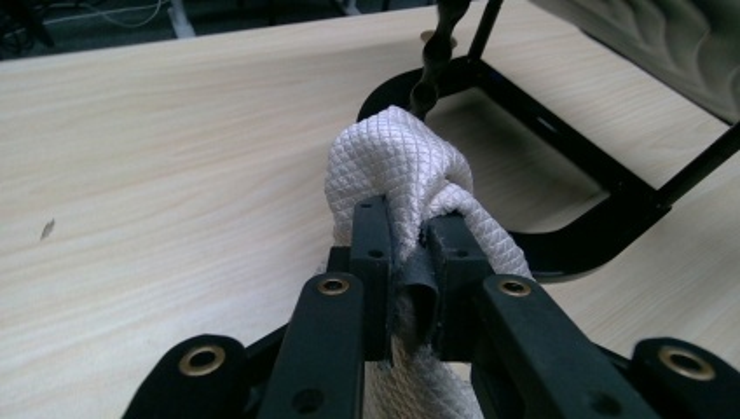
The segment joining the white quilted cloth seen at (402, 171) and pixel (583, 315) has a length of 23.9 centimeters.
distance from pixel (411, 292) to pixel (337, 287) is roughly 2.1 centimeters
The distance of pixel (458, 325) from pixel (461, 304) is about 0.5 centimeters.
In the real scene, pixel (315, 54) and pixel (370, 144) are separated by 36.1 centimeters, point to point.
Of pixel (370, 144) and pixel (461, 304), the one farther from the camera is pixel (370, 144).
